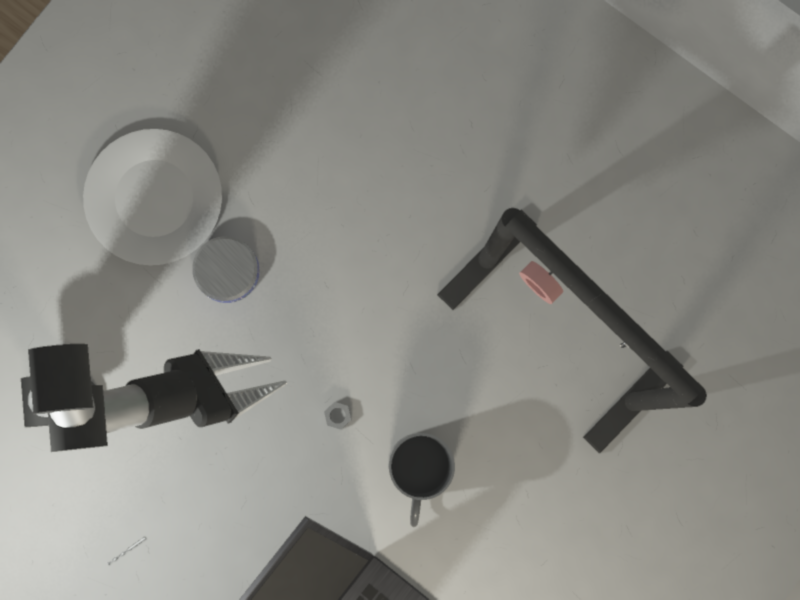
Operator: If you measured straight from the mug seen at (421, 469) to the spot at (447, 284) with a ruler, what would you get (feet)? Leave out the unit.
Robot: 0.8
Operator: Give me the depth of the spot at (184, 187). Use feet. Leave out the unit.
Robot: 5.5
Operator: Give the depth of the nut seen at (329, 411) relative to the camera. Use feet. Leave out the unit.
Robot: 5.4
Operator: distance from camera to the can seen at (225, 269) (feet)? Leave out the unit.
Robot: 5.4
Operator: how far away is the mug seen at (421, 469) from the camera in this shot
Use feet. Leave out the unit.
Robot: 5.4
